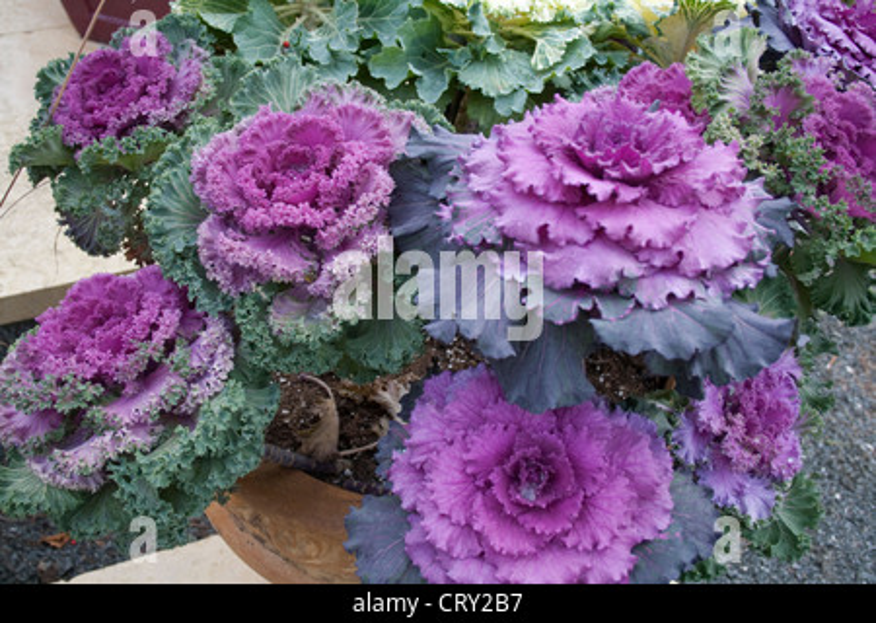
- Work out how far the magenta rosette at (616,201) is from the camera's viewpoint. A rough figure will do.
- 0.72 m
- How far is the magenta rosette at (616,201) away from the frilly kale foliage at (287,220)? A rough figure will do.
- 0.20 m
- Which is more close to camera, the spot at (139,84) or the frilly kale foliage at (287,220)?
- the frilly kale foliage at (287,220)
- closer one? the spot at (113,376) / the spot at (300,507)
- the spot at (113,376)
